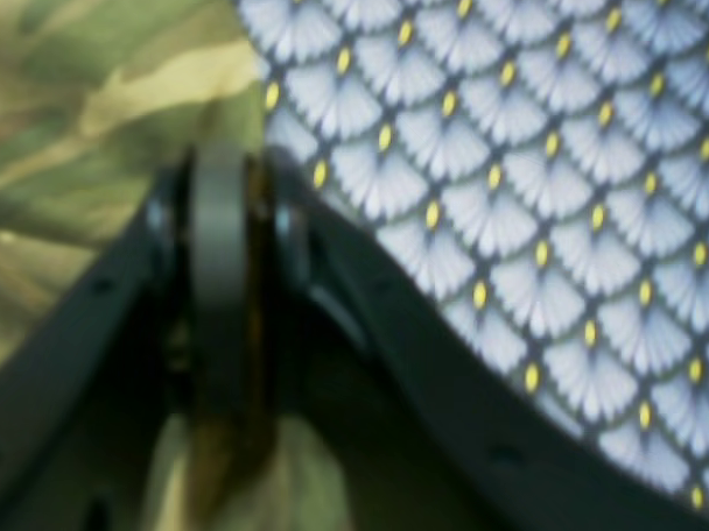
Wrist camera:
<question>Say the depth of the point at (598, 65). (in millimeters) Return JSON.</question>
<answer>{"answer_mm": 233}</answer>
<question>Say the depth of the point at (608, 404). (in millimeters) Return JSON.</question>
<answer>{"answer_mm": 206}</answer>
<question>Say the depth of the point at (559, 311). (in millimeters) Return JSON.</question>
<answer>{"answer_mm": 206}</answer>
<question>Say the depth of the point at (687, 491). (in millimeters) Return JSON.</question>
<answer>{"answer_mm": 210}</answer>
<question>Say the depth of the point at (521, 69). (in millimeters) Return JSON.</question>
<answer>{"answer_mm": 220}</answer>
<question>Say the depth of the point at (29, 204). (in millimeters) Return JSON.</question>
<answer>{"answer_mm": 151}</answer>
